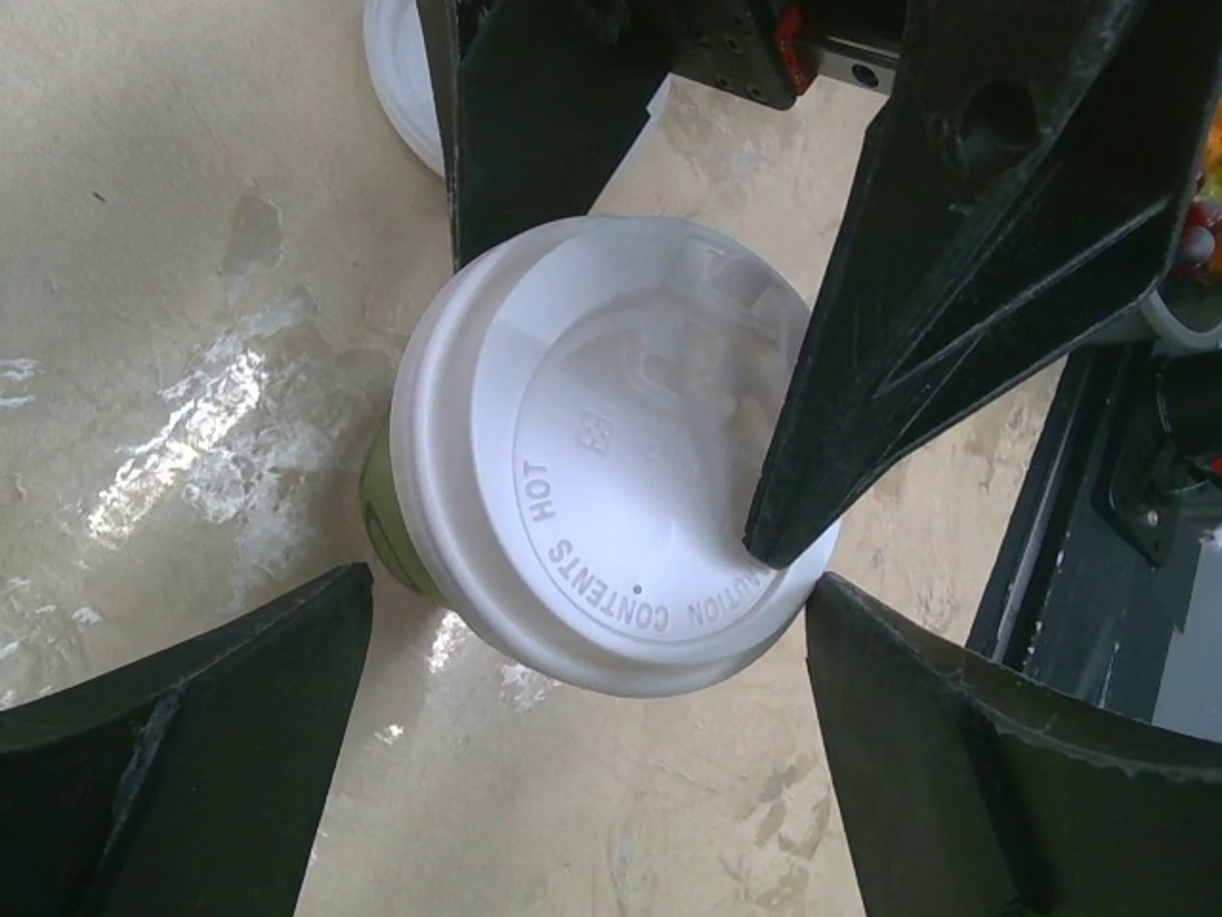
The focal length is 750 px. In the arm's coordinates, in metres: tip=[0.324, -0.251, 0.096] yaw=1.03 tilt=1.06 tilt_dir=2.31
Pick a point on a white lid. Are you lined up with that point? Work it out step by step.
White lid: at (592, 386)
Going straight down, the gripper lands at: (582, 587)
Error right in the picture ≈ -0.012 m
Error up in the picture ≈ 0.033 m
Picture right, in the arm's axes = (cos(yaw), sin(yaw)) = (cos(1.03), sin(1.03)) = (0.515, 0.857)
Picture up, in the arm's axes = (-sin(yaw), cos(yaw)) = (-0.857, 0.515)
Move = error right * picture right + error up * picture up = -0.012 * (0.515, 0.857) + 0.033 * (-0.857, 0.515) = (-0.034, 0.007) m
Goal = tip + move = (0.324, -0.251) + (-0.034, 0.007) = (0.290, -0.244) m
Length of the move = sqrt((-0.034)^2 + 0.007^2) = 0.035 m
Lined up (within 0.02 m)? 0.035 >= 0.02, so no
